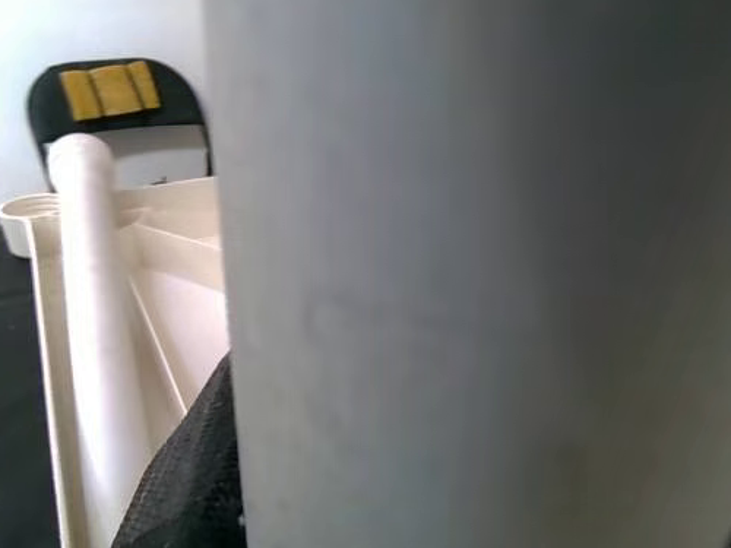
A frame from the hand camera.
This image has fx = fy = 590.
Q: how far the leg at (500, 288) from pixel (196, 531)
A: 4.1 cm.
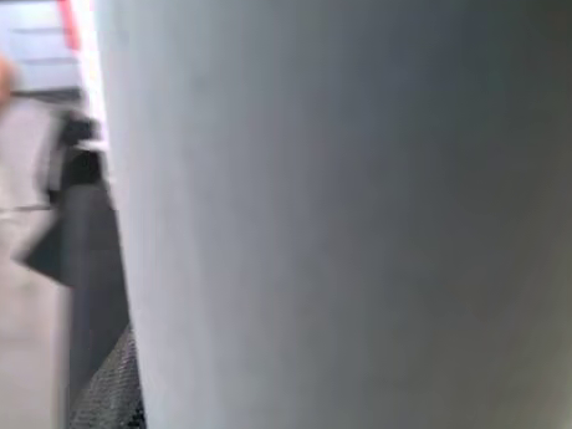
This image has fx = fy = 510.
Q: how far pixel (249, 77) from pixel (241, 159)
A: 0.7 cm.
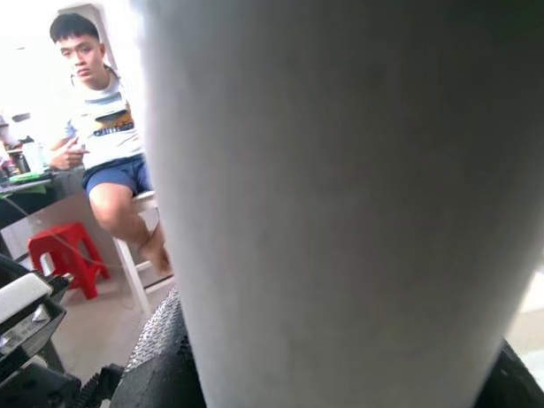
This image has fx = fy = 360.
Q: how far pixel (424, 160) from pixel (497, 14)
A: 1.7 cm.
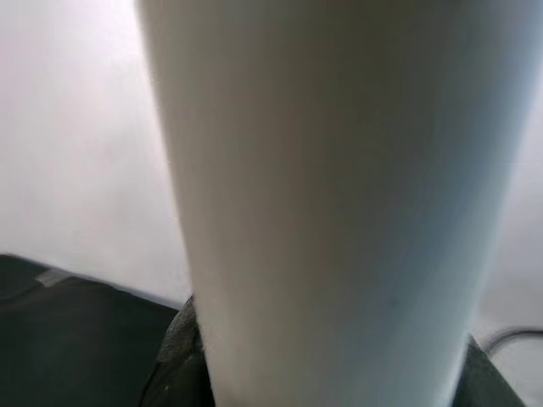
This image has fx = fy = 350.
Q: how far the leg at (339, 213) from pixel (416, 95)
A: 3.3 cm.
